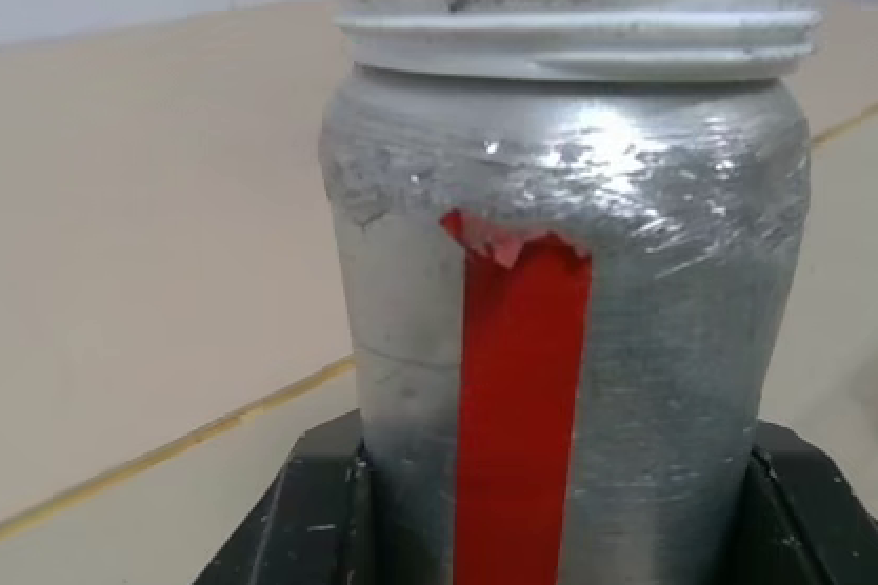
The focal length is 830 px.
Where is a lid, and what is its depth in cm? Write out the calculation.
Position in the image: (445, 13)
Opposite edges: (339, 12), (817, 20)
Size in pixels = sqrt((817 - 339)^2 + (20 - 12)^2) = 478 px
Physical size ≈ 3.7 cm
Distance from the camera = focal length * physical size / size in pixels = 830 * 3.7 / 478 = 6.4 cm
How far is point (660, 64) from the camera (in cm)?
6.1
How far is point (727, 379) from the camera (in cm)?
6.8
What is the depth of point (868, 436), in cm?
18.9
